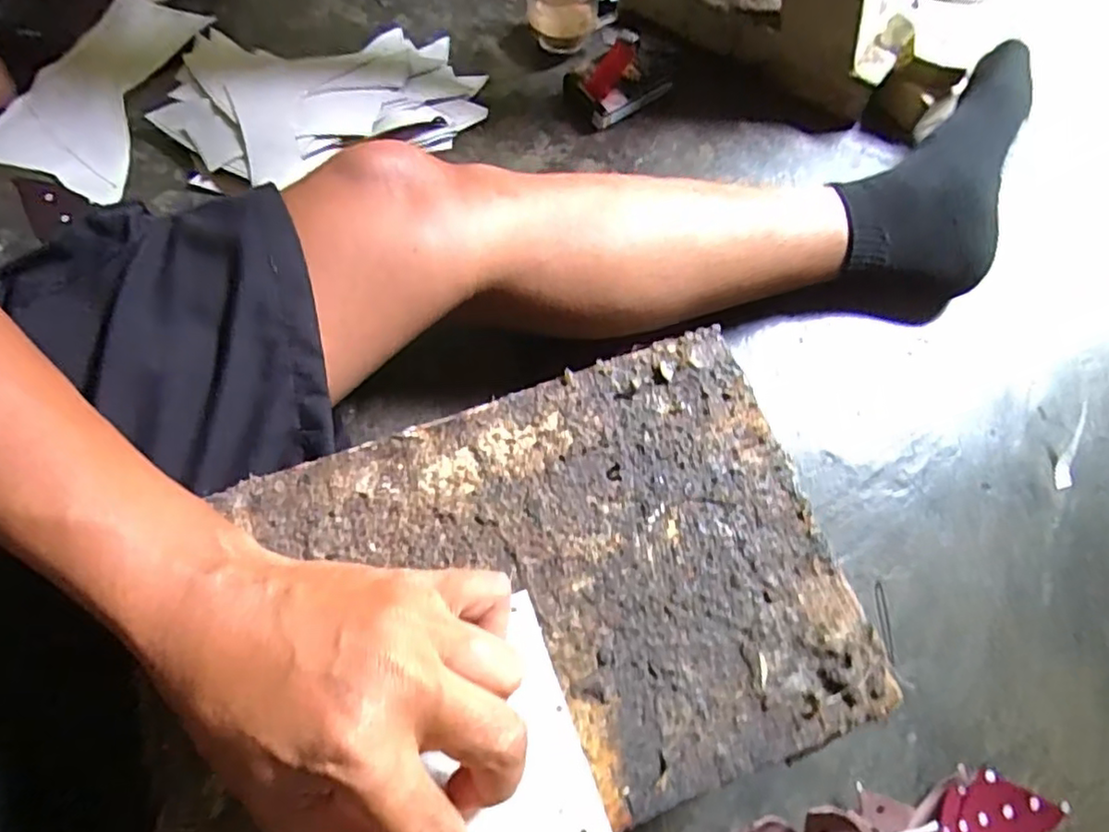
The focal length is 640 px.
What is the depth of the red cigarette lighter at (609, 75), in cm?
61.3
